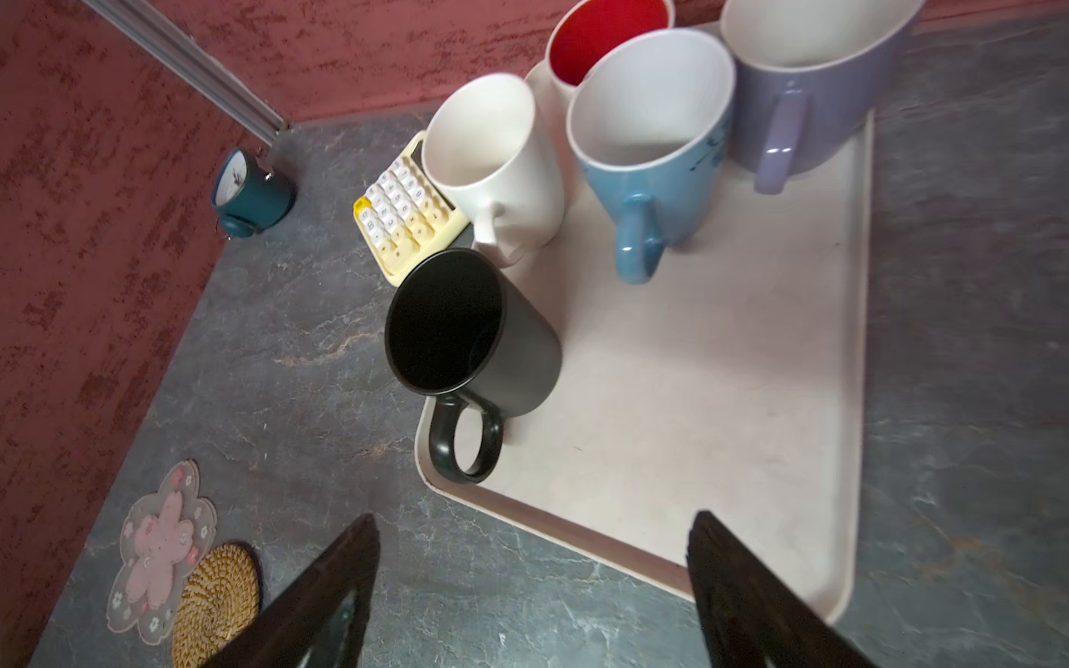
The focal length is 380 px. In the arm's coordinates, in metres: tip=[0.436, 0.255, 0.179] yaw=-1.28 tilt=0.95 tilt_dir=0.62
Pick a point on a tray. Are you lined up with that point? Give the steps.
Tray: pixel (666, 433)
Where the gripper would land, going straight down: (632, 514)
Offset right in the picture ≈ 0.026 m
Offset up in the picture ≈ 0.042 m
Picture right, in the arm's axes = (cos(yaw), sin(yaw)) = (cos(-1.28), sin(-1.28)) = (0.287, -0.958)
Picture up, in the arm's axes = (-sin(yaw), cos(yaw)) = (0.958, 0.287)
Move = offset right × picture right + offset up × picture up = 0.026 × (0.287, -0.958) + 0.042 × (0.958, 0.287) = (0.048, -0.013) m
New position = tip + move = (0.436, 0.255) + (0.048, -0.013) = (0.484, 0.242) m
Distance to move = √(0.048² + (-0.013)²) = 0.050 m
Lined up (within 0.02 m)? 0.050 ≥ 0.02, so no
